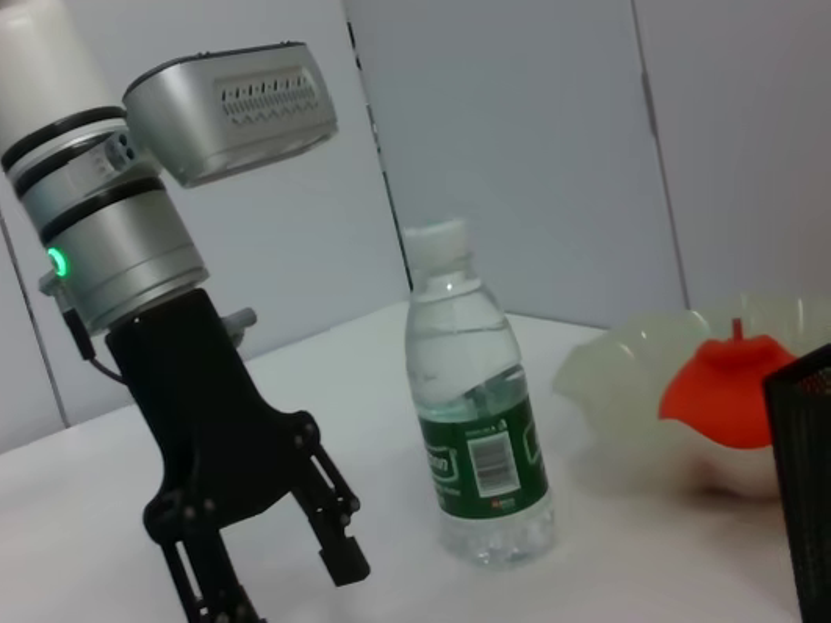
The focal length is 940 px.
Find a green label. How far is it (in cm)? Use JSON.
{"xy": [489, 470], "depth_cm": 47.8}
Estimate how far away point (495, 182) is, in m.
0.891
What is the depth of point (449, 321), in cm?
47.7
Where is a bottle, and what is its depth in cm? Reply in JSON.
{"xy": [464, 356], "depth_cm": 47.5}
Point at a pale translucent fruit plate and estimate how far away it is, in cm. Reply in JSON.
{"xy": [617, 376], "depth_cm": 60.9}
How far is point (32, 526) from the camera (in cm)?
69.8
